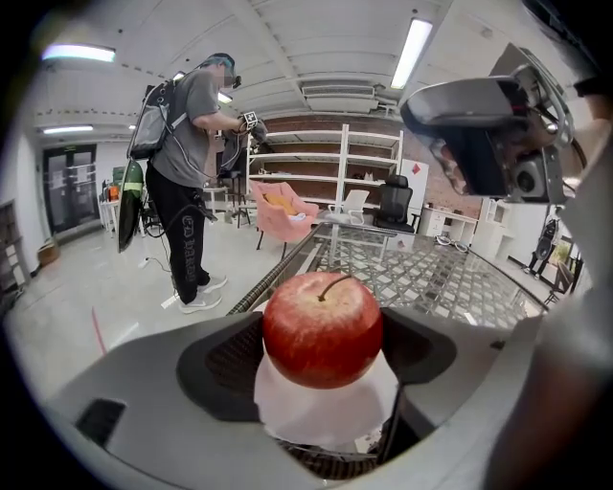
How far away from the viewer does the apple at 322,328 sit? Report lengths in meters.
About 0.076 meters.
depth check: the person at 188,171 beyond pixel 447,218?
No.
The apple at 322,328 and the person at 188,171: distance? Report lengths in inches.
About 31.5 inches.
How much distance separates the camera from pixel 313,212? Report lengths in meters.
About 1.630 meters.
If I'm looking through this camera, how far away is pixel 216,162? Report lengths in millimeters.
About 2819 millimeters.
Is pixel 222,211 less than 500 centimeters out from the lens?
Yes.
